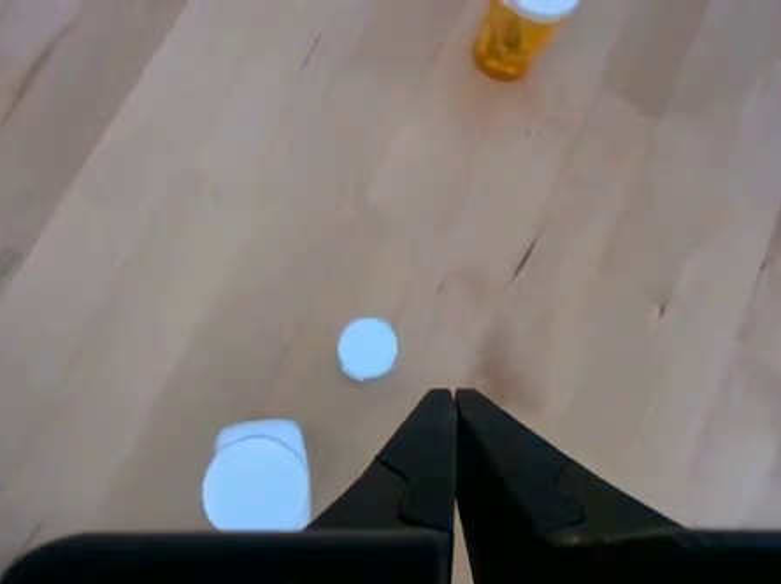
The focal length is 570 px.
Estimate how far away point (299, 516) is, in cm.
21.4
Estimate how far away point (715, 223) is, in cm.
35.0
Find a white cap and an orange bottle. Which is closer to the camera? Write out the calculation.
White cap: pixel (365, 344), depth: about 25.0 cm
Orange bottle: pixel (509, 58), depth: about 32.5 cm
Compare the depths: 25.0 < 32.5
Closer to the camera: white cap
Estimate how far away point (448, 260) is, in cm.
32.5
